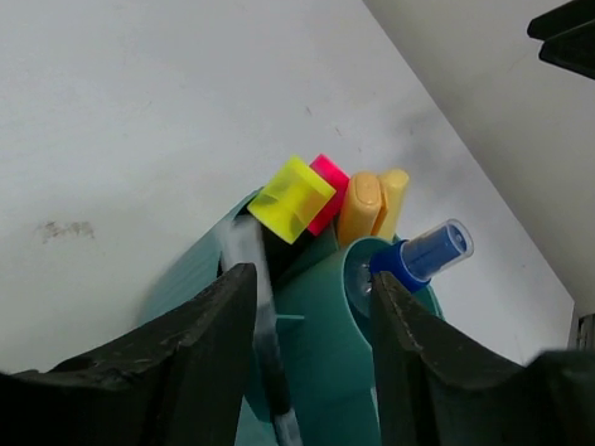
The range from the camera to point (208, 319) is 10.3 centimetres.
Of point (146, 69) and point (238, 222), the more remote from the camera is point (146, 69).
Measured from the camera, the farther of point (46, 15) and point (255, 421) is point (46, 15).
From the camera's viewpoint, the closer of point (593, 74) and point (299, 260) is point (299, 260).
